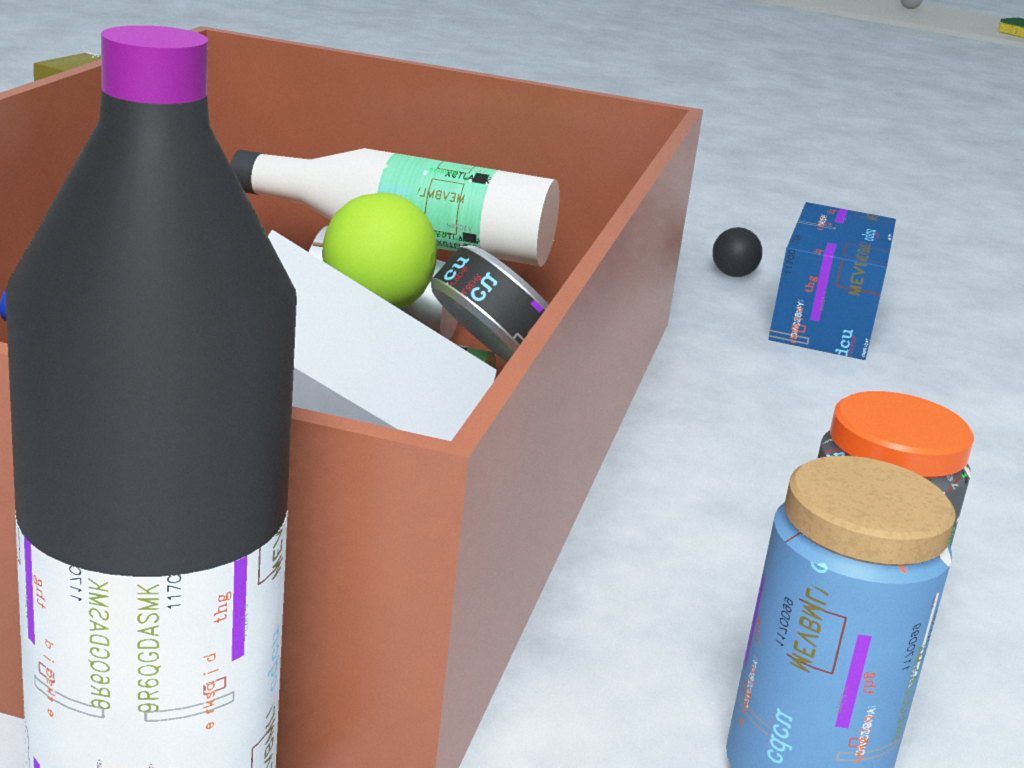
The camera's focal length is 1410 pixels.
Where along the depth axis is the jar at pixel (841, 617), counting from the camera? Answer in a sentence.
In this image, the depth of the jar at pixel (841, 617) is roughly 54.9cm.

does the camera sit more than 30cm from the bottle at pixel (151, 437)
yes

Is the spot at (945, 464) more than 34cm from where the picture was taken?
yes

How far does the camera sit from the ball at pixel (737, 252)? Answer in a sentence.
The ball at pixel (737, 252) lies at roughly 118.9cm from the camera.

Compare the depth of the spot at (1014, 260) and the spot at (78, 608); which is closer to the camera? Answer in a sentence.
Between the spot at (1014, 260) and the spot at (78, 608), the one that comes first in depth is the spot at (78, 608).

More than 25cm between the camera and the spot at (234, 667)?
yes

